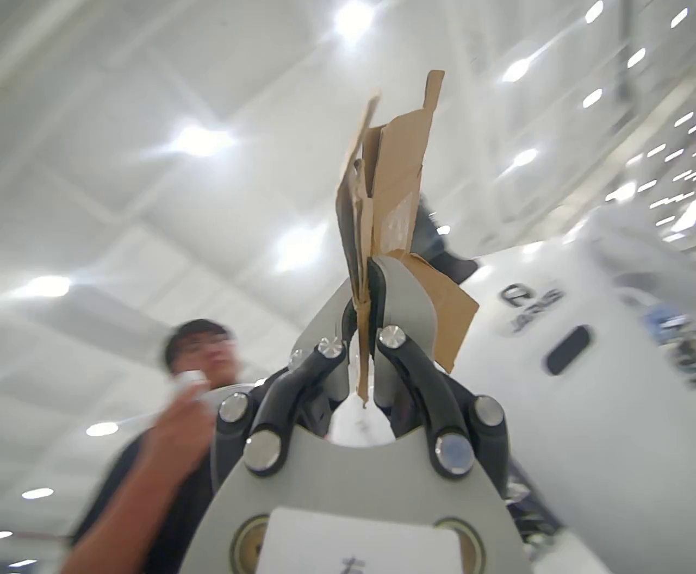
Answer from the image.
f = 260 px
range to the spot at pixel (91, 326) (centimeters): 617.0
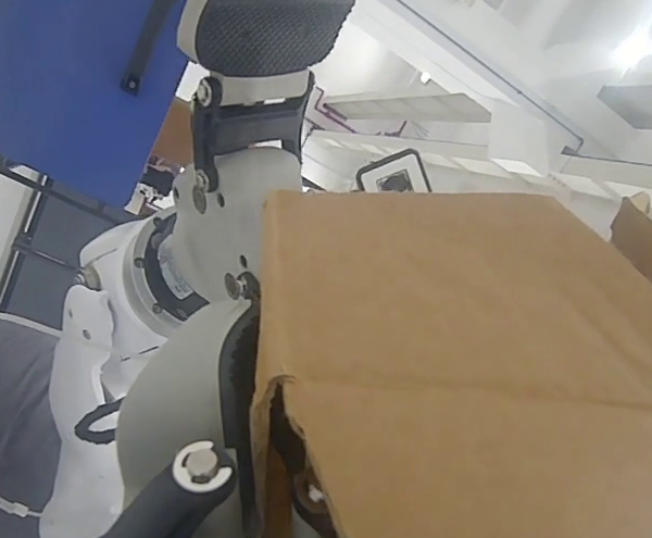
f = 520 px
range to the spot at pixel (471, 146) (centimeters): 931.5
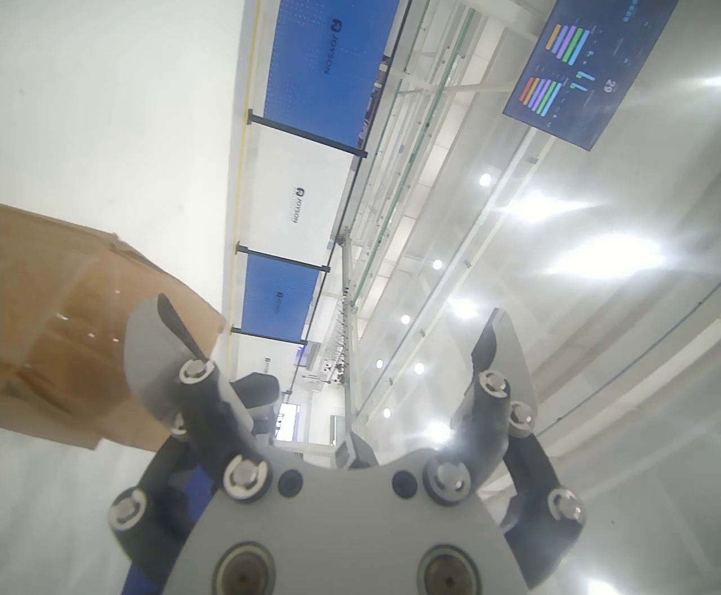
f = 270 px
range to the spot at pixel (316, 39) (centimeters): 222.1
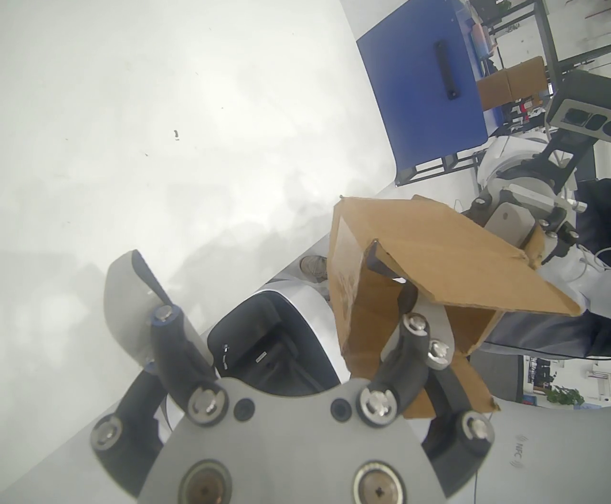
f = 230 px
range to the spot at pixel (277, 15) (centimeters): 36.6
